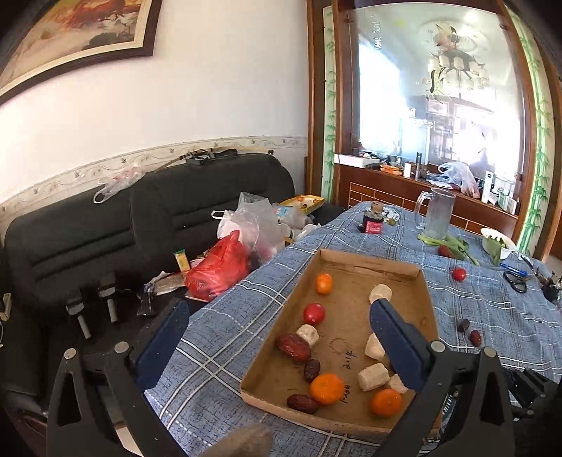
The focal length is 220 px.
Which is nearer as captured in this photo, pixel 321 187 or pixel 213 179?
pixel 213 179

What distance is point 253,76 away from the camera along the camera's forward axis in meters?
1.216

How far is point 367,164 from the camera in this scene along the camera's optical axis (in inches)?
45.03

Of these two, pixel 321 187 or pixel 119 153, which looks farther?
pixel 321 187

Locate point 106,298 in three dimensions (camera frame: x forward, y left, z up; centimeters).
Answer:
(60.5, 66.6, -24.0)

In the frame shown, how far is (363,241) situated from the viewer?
488 mm

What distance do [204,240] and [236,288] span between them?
0.758m

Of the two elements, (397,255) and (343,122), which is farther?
(343,122)

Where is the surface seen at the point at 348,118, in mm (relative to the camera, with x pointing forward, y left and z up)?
(1269, -476, 807)

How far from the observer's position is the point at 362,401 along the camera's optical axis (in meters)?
0.168

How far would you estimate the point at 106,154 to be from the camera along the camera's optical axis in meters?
0.820

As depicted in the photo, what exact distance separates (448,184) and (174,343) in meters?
1.318

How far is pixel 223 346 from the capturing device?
0.230 meters

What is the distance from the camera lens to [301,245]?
1.548 ft

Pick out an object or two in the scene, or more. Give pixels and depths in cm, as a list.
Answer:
- red tomato [313,313]: 26.9 cm
- black sofa [158,225]: 89.3 cm
- shallow cardboard tray [372,269]: 37.5 cm

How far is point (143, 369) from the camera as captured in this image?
53 mm

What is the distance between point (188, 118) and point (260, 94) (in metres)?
0.568

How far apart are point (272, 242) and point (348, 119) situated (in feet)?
3.373
